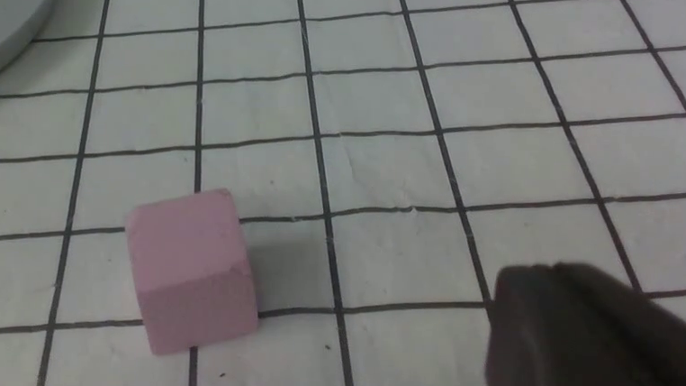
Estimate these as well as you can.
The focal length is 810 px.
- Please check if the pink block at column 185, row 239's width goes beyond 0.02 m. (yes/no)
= Yes.
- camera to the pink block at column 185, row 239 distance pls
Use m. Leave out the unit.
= 0.247
